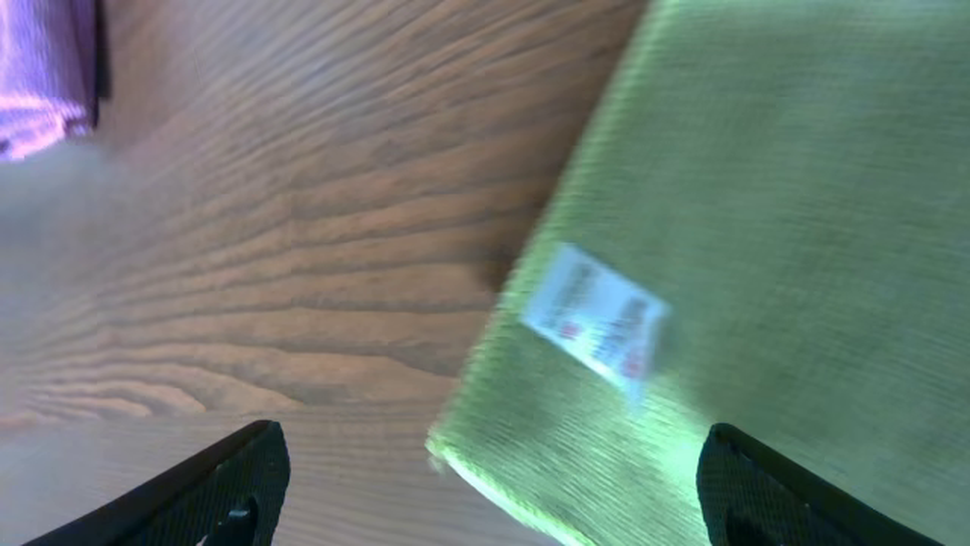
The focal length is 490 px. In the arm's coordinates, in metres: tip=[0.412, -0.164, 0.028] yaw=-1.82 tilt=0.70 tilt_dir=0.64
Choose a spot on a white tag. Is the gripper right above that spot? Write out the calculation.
White tag: at (596, 316)
Where the gripper would land: (547, 411)
Offset right in the image ≈ 0.010 m
Offset up in the image ≈ 0.023 m
Image right, in the arm's axes = (cos(yaw), sin(yaw)) = (cos(-1.82), sin(-1.82)) = (-0.247, -0.969)
Image up, in the arm's axes = (-sin(yaw), cos(yaw)) = (0.969, -0.247)
Move = offset right * image right + offset up * image up = 0.010 * (-0.247, -0.969) + 0.023 * (0.969, -0.247) = (0.020, -0.015) m
Target = tip + move = (0.412, -0.164) + (0.020, -0.015) = (0.432, -0.179) m
Length of the move = sqrt(0.020^2 + (-0.015)^2) = 0.025 m
Lined up (within 0.02 m)? 0.025 >= 0.02, so no
